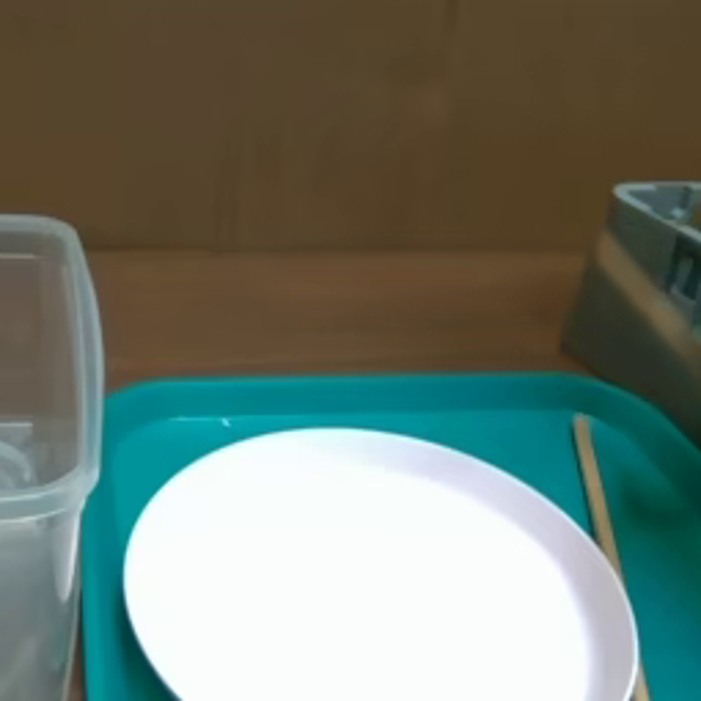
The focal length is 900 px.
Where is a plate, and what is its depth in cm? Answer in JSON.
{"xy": [380, 611], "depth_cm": 33.5}
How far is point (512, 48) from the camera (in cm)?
61.5
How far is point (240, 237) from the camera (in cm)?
63.0
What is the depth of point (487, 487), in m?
0.387
